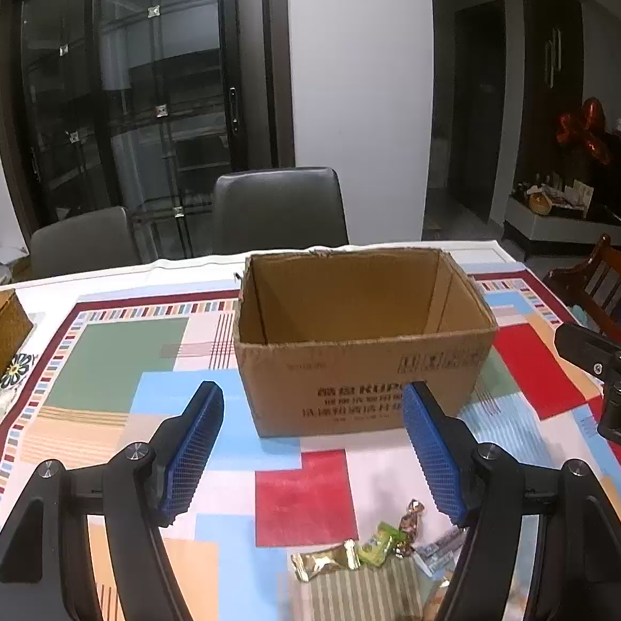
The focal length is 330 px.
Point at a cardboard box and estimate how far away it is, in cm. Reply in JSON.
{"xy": [332, 333], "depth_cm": 43.3}
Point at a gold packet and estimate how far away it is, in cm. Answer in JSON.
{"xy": [309, 565], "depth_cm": 22.1}
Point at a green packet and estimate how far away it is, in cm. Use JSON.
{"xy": [377, 547], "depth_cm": 22.4}
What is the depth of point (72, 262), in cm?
71.2
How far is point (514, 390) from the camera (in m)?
0.367
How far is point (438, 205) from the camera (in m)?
2.939
